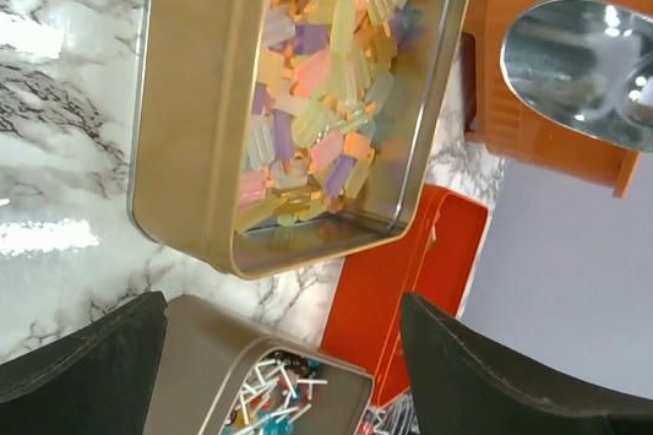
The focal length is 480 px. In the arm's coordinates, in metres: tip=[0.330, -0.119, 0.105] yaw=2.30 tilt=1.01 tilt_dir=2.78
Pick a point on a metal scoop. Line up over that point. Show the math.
Metal scoop: at (599, 66)
Where the gripper would land: (107, 233)
Offset right in the picture: about 0.172 m
Offset up in the picture: about 0.057 m
Picture right, in the arm's axes = (cos(yaw), sin(yaw)) = (cos(2.30), sin(2.30)) = (-0.666, 0.746)
Picture up, in the arm's axes = (-sin(yaw), cos(yaw)) = (-0.746, -0.666)
Move = offset right * picture right + offset up * picture up = 0.172 * (-0.666, 0.746) + 0.057 * (-0.746, -0.666) = (-0.157, 0.090) m
Target = tip + move = (0.330, -0.119) + (-0.157, 0.090) = (0.173, -0.029) m
Distance to move = sqrt((-0.157)^2 + 0.090^2) = 0.181 m
Lined up before the move (within 0.02 m)? 0.181 >= 0.02, so no
